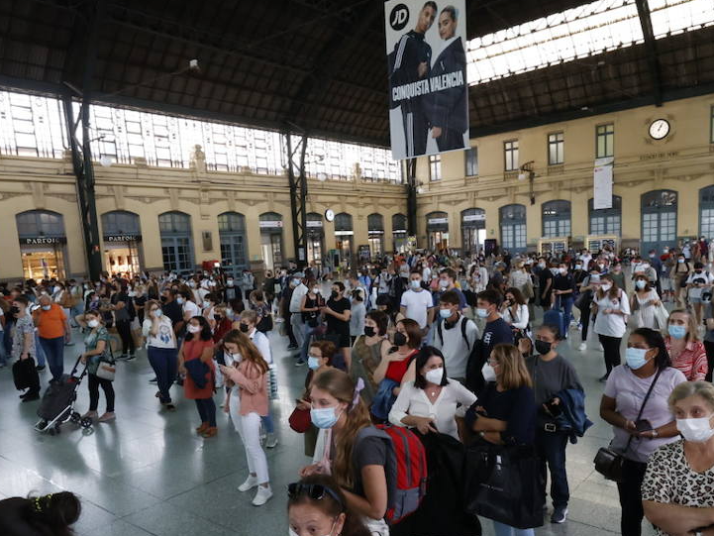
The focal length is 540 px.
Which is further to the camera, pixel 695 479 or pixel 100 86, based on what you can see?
pixel 100 86

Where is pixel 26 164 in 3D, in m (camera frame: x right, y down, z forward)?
(-13.82, -4.15, 24.23)

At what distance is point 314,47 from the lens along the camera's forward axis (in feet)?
94.5

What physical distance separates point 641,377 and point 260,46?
87.7 ft

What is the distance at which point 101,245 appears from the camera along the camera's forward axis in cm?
2619

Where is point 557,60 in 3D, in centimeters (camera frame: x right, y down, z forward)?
(1161, -1169, 3221)

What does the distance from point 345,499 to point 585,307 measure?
409 inches

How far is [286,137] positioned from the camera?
1309 inches

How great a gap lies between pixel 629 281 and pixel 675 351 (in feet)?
57.1

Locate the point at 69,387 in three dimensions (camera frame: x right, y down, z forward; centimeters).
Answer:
(-366, 157, 703)

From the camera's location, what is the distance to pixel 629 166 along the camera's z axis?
3329 cm

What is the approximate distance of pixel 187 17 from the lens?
23690mm

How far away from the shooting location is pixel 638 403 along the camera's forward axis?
3398 millimetres

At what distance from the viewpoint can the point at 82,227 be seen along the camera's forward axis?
25470mm

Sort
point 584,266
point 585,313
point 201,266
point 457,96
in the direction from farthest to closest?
point 201,266
point 584,266
point 585,313
point 457,96

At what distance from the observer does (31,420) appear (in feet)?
25.1

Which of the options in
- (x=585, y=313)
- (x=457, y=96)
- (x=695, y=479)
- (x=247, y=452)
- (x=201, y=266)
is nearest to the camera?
(x=695, y=479)

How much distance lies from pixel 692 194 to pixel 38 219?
111ft

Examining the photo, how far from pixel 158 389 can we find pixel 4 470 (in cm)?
242

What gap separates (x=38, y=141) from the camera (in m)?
24.8

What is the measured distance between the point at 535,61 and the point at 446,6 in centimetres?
2603

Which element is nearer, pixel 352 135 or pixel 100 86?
pixel 100 86

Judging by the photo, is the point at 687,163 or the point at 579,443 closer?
the point at 579,443
